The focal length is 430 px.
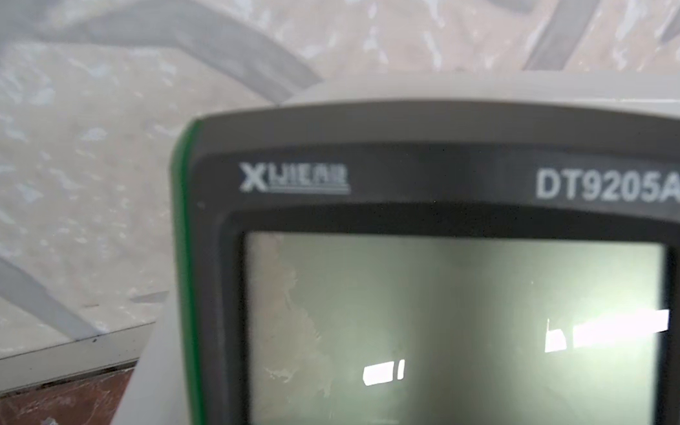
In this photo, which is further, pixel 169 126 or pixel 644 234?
pixel 169 126

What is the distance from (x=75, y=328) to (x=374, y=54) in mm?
242

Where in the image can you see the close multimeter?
(453, 358)

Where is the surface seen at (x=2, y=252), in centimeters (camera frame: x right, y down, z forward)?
(-15.3, 2.1, 25.0)

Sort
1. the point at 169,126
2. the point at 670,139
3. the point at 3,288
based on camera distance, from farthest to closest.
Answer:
1. the point at 3,288
2. the point at 169,126
3. the point at 670,139

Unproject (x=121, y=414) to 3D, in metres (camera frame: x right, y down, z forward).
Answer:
(-0.054, 0.049, 0.123)

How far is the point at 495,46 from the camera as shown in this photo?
0.18 m

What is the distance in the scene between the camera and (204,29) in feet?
0.57

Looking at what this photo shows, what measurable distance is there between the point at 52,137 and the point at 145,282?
9.3 cm

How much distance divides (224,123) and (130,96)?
5.64 inches

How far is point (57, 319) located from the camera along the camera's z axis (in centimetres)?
29.3

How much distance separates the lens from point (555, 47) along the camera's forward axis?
0.18m

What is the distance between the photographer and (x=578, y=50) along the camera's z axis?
0.18m

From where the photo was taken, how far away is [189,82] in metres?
0.19

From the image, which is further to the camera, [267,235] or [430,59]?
[430,59]

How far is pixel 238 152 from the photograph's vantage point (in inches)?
2.45

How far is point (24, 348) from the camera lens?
1.016 feet

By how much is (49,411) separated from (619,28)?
0.33 m
